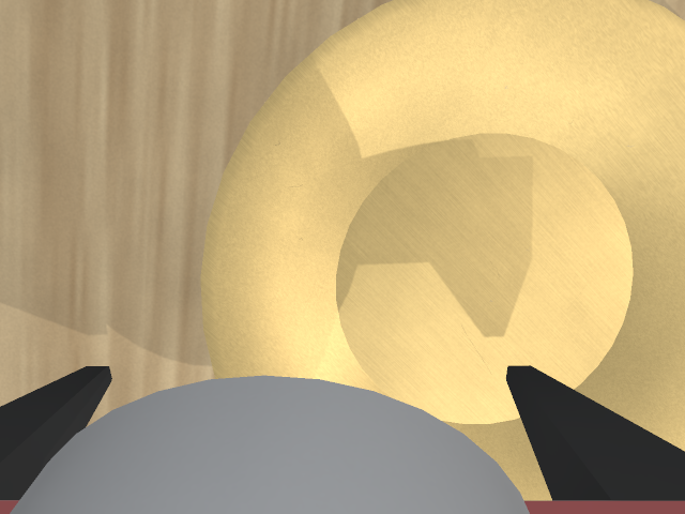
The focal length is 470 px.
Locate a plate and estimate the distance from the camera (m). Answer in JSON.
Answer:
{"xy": [466, 216], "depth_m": 0.123}

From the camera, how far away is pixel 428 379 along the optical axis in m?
0.131

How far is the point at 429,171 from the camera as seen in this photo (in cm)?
12.1

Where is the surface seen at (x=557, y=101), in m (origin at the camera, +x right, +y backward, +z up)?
(0.052, -0.113, 0.038)

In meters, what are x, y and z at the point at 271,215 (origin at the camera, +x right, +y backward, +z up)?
(-0.017, -0.112, 0.010)

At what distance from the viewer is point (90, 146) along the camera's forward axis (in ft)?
0.399

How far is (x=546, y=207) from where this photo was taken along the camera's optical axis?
12.3cm

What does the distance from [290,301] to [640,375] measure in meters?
0.097

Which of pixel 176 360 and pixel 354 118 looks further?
pixel 176 360

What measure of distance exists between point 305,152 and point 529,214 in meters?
0.061

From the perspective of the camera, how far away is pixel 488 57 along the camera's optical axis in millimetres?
108

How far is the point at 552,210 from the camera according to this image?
0.123 meters

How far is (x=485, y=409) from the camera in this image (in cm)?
13.3

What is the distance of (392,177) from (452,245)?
24 millimetres

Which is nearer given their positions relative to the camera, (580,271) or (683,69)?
(683,69)

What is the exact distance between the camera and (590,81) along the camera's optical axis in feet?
0.361
